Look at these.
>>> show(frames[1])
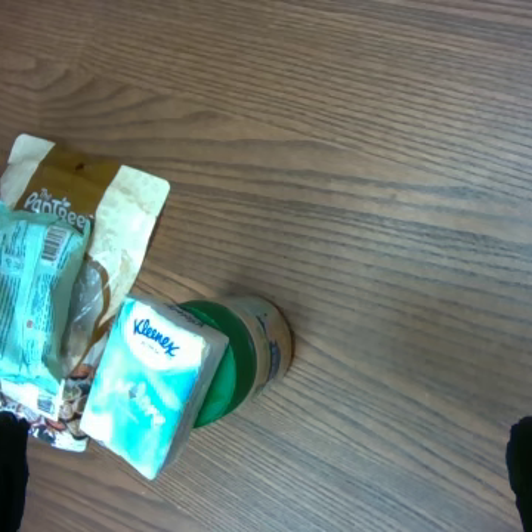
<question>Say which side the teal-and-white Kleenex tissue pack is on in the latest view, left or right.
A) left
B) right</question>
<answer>A) left</answer>
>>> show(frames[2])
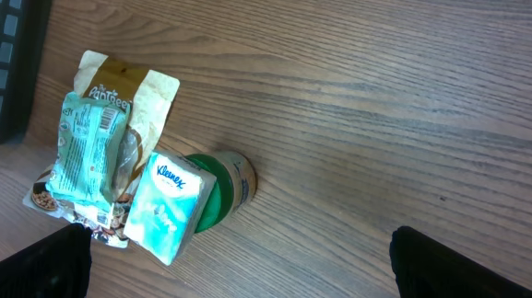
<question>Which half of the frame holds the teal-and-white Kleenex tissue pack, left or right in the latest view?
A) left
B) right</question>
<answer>A) left</answer>
